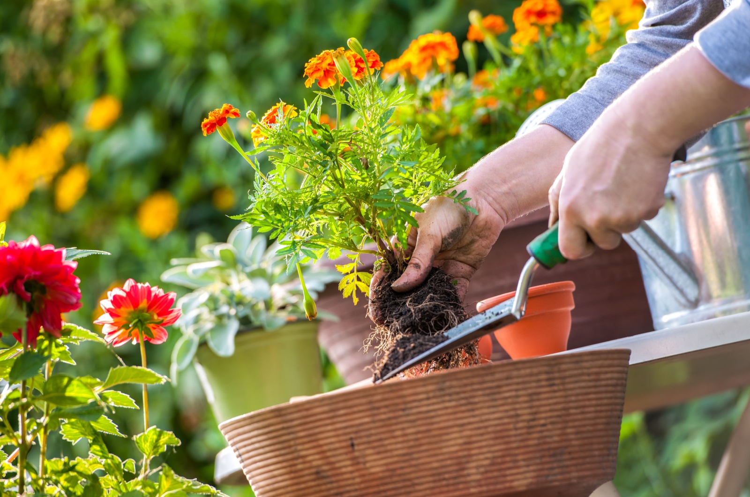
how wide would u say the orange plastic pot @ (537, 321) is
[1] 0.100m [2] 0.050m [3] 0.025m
[1]
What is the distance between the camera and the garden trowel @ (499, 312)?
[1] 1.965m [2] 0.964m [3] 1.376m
[2]
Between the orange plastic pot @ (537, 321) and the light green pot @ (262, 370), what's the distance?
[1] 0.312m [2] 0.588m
[2]
